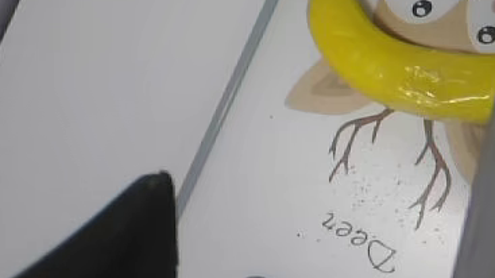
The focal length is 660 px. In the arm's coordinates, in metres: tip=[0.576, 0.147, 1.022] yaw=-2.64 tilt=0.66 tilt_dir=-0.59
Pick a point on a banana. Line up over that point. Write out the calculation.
Banana: at (429, 82)
Where the gripper would land: (475, 207)
Error right in the image: about -0.015 m
Error up in the image: about 0.060 m
Image right, in the arm's axes = (cos(yaw), sin(yaw)) = (cos(-2.64), sin(-2.64)) = (-0.877, -0.481)
Image up, in the arm's axes = (-sin(yaw), cos(yaw)) = (0.481, -0.877)
Move = error right * image right + error up * image up = -0.015 * (-0.877, -0.481) + 0.060 * (0.481, -0.877) = (0.042, -0.045) m
Target = tip + move = (0.576, 0.147) + (0.042, -0.045) = (0.618, 0.102) m
Length of the move = sqrt(0.042^2 + (-0.045)^2) = 0.062 m
Lined up already (within 0.02 m)? 0.062 >= 0.02, so no
